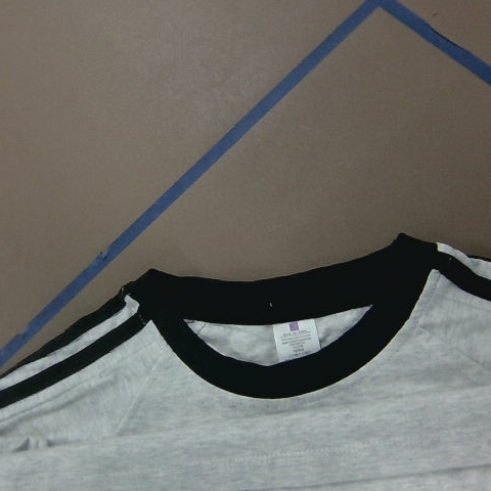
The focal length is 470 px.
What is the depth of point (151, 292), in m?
0.32
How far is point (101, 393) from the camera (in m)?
0.31
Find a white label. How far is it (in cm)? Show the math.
Pixel: (297, 340)
Opposite edges: (275, 343), (317, 334)
Size in the image = sqrt((317 - 275)^2 + (343 - 334)^2) = 43 px
Actual size: about 2.6 cm
Depth = focal length * actual size / size in the image = 470 * 2.6 / 43 = 28.4 cm
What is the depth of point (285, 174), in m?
0.31
